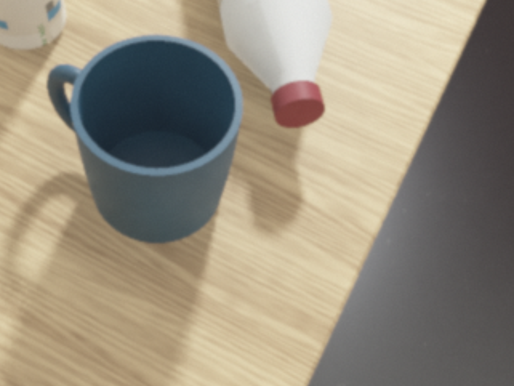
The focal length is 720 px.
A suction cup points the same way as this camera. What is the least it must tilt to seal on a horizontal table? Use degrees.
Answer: 29°
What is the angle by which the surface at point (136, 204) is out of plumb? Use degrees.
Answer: 2°
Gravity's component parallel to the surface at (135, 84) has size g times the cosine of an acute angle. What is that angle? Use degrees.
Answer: 2°
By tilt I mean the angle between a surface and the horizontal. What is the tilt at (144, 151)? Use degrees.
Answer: 0°
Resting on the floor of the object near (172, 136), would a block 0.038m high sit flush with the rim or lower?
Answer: yep
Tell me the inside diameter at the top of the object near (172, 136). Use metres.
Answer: 0.077m
